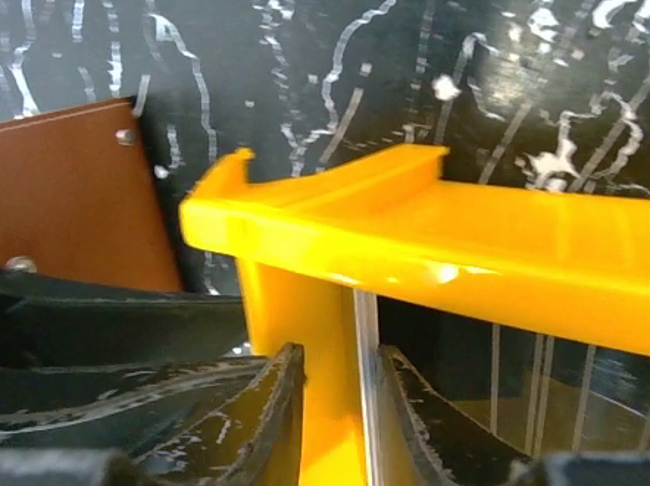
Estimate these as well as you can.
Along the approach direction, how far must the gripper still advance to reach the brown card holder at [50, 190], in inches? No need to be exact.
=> 4
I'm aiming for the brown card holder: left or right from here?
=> left
